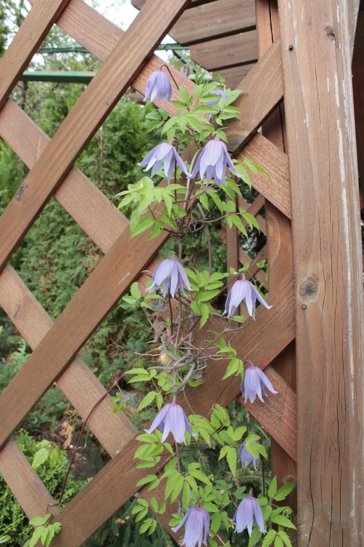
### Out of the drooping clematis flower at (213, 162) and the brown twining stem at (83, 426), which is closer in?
The drooping clematis flower.

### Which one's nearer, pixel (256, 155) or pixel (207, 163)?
Pixel (207, 163).

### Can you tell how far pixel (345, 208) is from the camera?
About 49.3 centimeters.

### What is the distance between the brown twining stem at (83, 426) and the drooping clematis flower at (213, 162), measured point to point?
About 35.3 centimeters.

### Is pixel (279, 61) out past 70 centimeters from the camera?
No.

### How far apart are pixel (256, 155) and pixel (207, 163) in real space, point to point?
About 10.0 centimeters.

